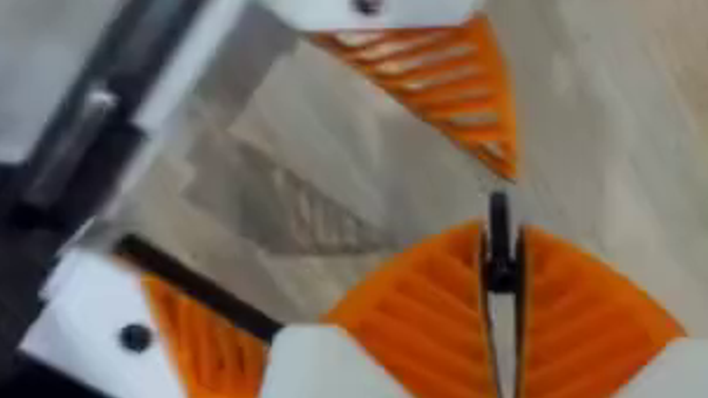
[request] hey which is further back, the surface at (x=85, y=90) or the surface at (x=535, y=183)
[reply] the surface at (x=535, y=183)
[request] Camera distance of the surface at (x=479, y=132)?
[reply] about 0.263 m
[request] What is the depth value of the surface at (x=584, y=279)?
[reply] about 0.170 m
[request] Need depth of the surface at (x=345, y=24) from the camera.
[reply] about 0.246 m
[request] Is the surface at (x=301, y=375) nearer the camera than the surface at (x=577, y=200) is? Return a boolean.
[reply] true
